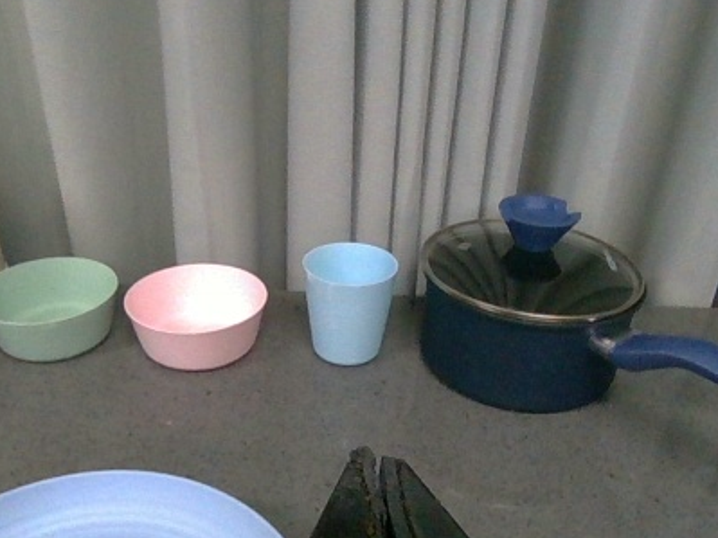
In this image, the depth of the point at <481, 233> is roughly 61.0 cm.
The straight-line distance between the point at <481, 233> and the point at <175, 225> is 27.7 cm.
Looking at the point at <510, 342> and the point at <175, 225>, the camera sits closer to the point at <510, 342>.
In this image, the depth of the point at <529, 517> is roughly 44.2 cm.
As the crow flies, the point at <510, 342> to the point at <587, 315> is 5.4 cm.
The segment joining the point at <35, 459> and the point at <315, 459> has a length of 19.1 cm.
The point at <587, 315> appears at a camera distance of 49.9 cm.
